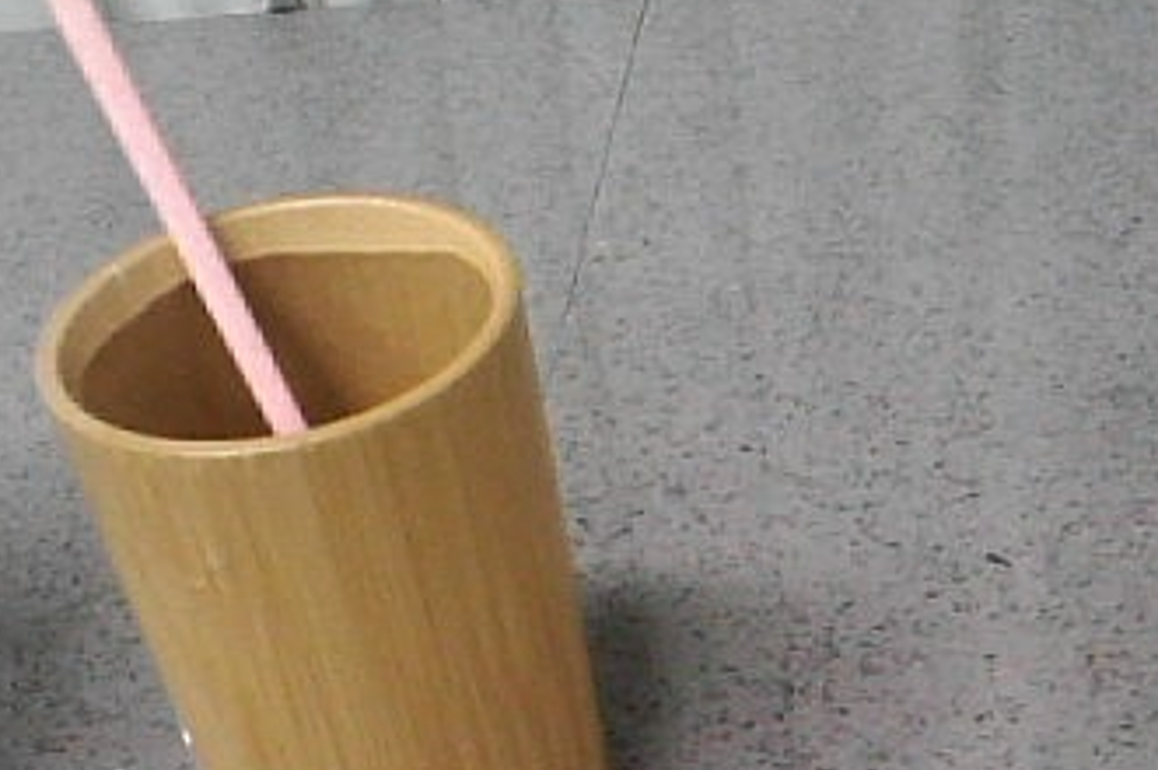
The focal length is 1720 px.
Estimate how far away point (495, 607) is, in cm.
29.8
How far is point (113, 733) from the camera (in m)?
0.408
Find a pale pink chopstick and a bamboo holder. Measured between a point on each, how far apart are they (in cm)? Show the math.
Pale pink chopstick: pixel (166, 180), depth ≈ 30.7 cm
Bamboo holder: pixel (351, 593), depth ≈ 28.1 cm
Offset in the image plane ≈ 8.2 cm
Depth offset = 30.7 − 28.1 = 2.6 cm
Straight-line distance = √(offset in the image plane² + depth offset²) = √(8.2² + 2.6²) = 8.6 cm
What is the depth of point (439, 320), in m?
0.322
